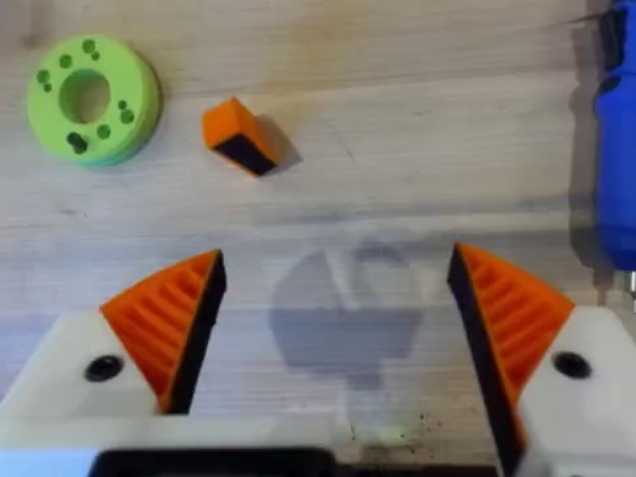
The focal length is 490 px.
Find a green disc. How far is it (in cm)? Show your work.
Location: (100, 141)
Edge pixels: (31, 79), (156, 121)
Span in the image = √((156 − 31)² + (121 − 79)²) = 132 px
Actual span ≈ 9.1 cm
Distance = focal length × actual span ÷ span in the image = 490 × 9.1 ÷ 132 = 33.8 cm
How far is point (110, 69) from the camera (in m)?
0.326
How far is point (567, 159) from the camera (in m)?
0.304
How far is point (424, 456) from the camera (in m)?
0.306
